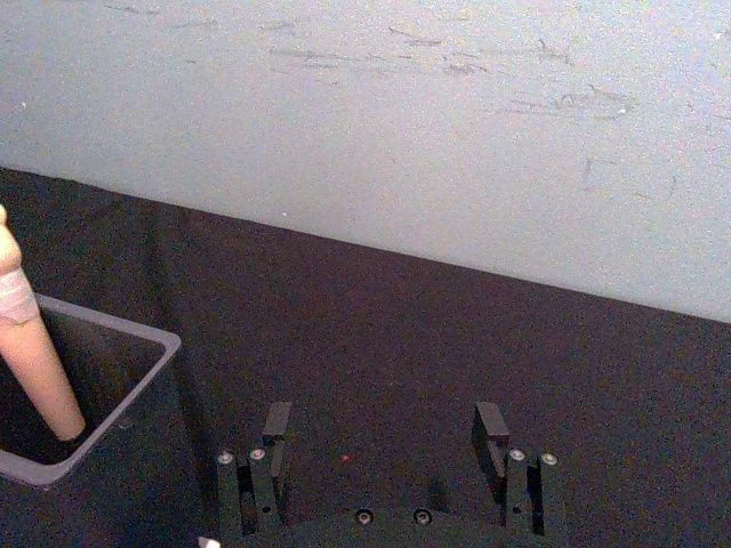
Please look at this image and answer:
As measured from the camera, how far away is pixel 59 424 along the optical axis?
0.151 meters

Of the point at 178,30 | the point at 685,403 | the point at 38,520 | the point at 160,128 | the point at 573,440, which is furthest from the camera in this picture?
the point at 160,128

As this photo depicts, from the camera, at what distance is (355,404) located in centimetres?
27.9

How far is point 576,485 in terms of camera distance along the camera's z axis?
0.814 feet

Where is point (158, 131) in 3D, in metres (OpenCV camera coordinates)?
(-0.197, -0.137, 0.431)

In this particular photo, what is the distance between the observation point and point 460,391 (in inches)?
11.63

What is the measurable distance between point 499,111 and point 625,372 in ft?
0.704

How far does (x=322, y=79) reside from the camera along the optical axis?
1.195ft

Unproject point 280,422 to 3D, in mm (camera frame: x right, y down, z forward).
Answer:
(-27, 48, 146)

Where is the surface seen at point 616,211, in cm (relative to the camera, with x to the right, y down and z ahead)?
(20.5, -5.1, 36.1)

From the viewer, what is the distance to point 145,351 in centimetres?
14.1

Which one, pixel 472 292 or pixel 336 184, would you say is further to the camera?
pixel 336 184

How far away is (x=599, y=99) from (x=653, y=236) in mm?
125

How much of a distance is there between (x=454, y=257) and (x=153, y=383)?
0.334m

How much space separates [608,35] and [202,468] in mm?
367

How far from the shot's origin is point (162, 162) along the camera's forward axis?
0.449 m

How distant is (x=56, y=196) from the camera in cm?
45.3

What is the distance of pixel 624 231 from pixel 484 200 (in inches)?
4.55

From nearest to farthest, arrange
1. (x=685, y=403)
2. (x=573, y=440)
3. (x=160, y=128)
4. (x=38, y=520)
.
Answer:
1. (x=38, y=520)
2. (x=573, y=440)
3. (x=685, y=403)
4. (x=160, y=128)

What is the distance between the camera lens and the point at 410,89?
35.0 centimetres

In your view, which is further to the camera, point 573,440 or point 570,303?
point 570,303

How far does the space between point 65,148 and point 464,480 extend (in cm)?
49.9
